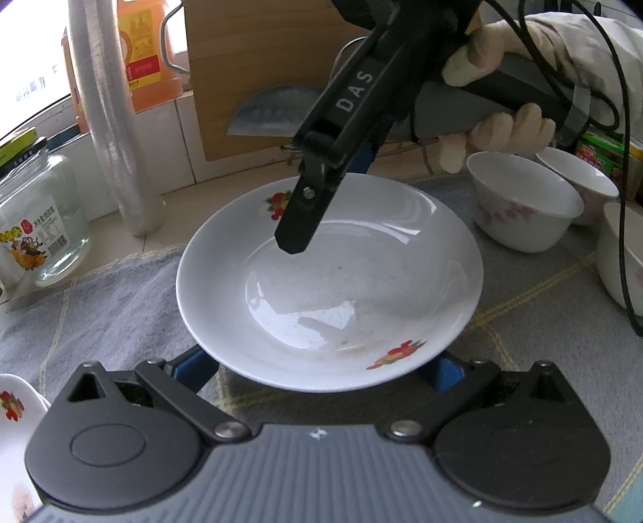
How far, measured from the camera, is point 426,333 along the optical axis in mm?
131

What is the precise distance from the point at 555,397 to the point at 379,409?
0.085m

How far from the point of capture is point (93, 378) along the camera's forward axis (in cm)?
7.2

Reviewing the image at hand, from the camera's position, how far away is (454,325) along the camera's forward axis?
0.116m

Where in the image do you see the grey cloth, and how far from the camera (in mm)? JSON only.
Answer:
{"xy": [100, 306], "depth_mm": 185}

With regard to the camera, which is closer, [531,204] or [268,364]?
[268,364]

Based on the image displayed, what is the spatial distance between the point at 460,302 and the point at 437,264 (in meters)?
0.039

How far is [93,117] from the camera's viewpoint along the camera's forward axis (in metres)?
0.177

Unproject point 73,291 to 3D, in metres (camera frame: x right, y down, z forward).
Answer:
(-0.222, 0.020, 0.199)

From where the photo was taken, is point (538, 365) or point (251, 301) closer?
point (538, 365)

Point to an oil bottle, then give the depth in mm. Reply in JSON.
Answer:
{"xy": [148, 60], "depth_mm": 223}

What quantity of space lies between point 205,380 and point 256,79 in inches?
9.32

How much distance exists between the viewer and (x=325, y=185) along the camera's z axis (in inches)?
4.97

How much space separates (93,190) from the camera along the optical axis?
0.273 metres

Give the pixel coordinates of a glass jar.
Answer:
(35,218)

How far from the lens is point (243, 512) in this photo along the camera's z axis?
3.6 centimetres

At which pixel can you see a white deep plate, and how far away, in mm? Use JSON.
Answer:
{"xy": [329, 281], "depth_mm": 179}

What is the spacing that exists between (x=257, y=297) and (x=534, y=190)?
0.261 meters

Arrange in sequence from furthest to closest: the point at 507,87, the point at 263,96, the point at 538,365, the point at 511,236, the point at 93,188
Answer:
the point at 93,188 > the point at 263,96 > the point at 511,236 > the point at 507,87 > the point at 538,365

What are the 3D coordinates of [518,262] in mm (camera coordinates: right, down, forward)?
(156, -5, 199)

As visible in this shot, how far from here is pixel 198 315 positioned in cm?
13.6
